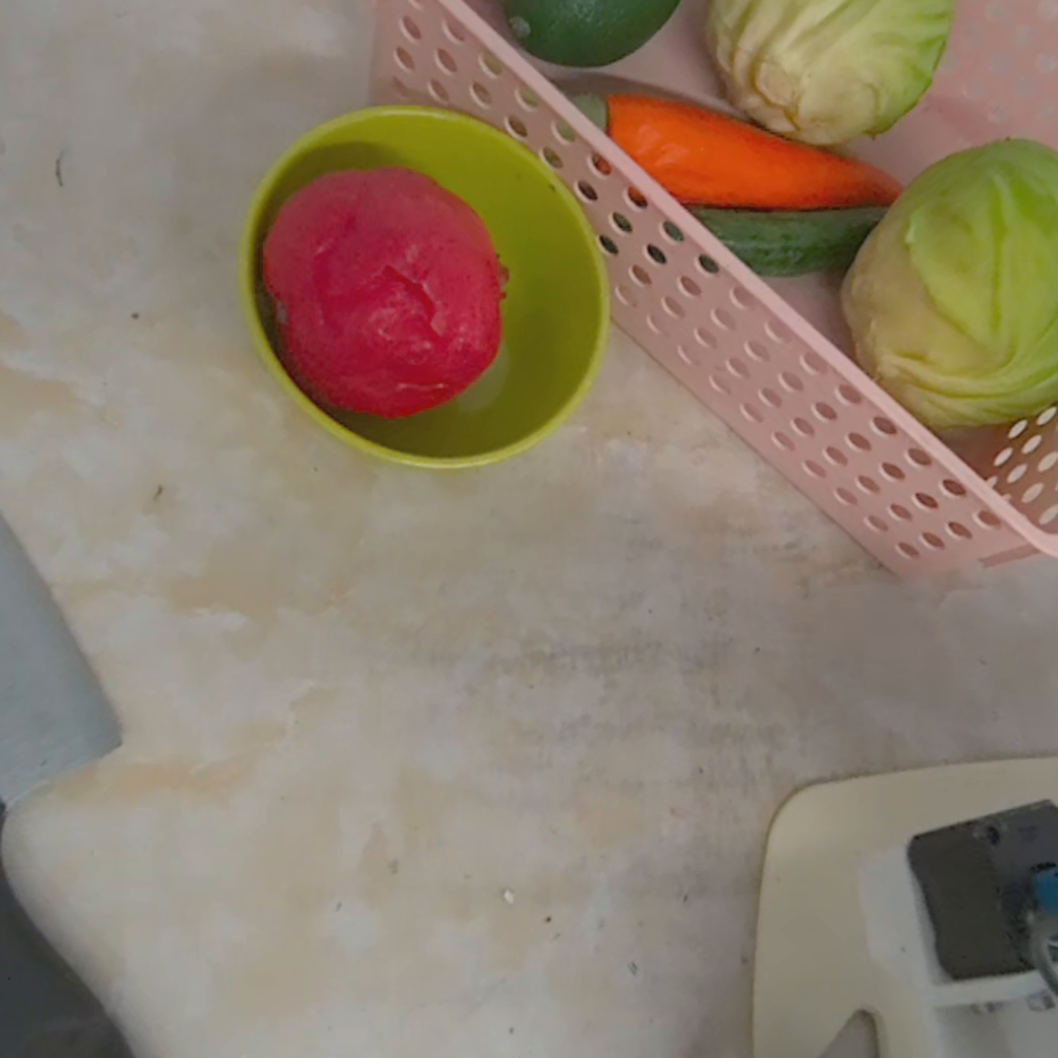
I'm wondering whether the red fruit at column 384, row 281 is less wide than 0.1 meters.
Yes

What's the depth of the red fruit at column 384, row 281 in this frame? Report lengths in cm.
29.6 centimeters

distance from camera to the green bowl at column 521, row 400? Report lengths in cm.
34.3 centimeters

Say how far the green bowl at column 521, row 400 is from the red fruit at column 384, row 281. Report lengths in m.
0.066 meters

